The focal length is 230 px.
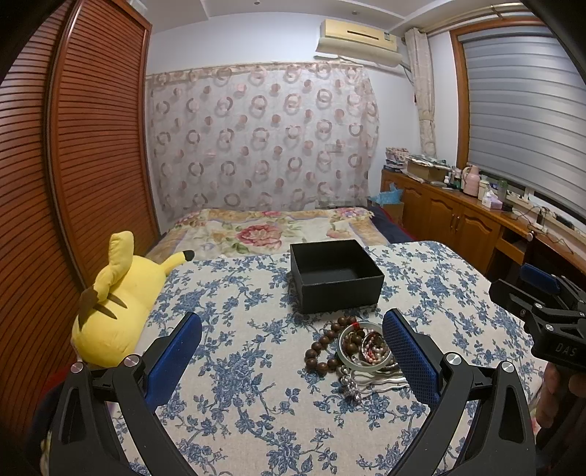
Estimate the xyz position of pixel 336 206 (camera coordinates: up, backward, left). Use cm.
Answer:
(44.8, -232.8, -46.5)

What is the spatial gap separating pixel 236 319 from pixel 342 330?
0.513 feet

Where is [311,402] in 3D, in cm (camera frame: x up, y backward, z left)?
(-16.7, -20.4, -2.1)

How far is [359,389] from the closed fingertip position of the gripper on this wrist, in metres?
0.170

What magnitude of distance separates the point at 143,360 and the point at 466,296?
47.8 centimetres

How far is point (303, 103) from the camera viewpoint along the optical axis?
71.94 inches

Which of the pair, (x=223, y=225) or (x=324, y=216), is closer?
(x=223, y=225)

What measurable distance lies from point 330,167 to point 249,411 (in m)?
2.235

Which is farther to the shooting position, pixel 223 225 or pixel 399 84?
pixel 399 84

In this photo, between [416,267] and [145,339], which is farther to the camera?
[416,267]

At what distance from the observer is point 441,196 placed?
4.640ft

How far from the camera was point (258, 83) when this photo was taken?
1677 millimetres

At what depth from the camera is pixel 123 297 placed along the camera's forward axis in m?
0.478

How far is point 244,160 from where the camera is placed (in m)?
2.004

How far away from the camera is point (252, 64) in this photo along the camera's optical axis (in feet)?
5.150

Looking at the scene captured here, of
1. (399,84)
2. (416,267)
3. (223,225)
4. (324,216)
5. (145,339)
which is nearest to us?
(145,339)

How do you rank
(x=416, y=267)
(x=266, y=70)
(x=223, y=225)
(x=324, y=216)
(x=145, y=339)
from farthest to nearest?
(x=266, y=70) > (x=324, y=216) > (x=223, y=225) > (x=416, y=267) > (x=145, y=339)

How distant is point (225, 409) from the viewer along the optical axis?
19.2cm

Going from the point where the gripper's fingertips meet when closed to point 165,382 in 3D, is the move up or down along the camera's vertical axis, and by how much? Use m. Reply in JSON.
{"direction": "down", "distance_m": 0.017}

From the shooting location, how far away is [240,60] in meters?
1.535

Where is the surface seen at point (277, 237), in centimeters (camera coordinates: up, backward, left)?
(6.6, -124.1, 8.5)

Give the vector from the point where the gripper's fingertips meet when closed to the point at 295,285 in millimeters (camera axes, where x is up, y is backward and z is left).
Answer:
(-25, -236, -6)

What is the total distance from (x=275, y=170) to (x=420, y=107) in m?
1.659

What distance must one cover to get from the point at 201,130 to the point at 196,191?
0.615 m

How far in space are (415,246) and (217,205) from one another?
2005 mm

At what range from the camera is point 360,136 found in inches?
78.94

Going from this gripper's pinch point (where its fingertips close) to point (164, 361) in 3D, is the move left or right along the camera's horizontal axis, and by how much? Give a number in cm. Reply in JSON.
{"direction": "left", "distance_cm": 4.9}
